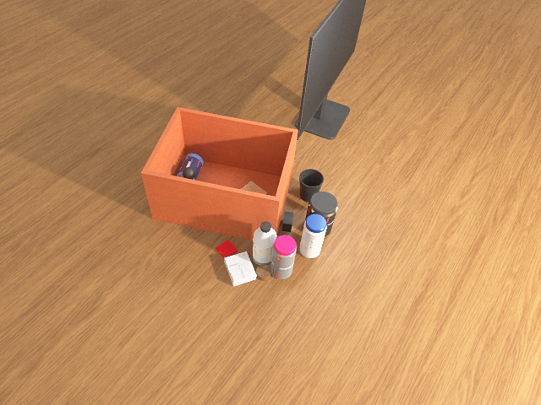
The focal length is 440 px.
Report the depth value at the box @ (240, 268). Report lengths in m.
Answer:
1.29
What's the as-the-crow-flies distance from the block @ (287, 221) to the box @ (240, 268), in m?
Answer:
0.22
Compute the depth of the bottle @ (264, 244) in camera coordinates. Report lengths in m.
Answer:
1.24
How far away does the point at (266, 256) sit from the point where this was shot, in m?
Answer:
1.29
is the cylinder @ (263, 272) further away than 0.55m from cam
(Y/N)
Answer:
Y.
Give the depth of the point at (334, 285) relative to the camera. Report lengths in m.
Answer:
1.30
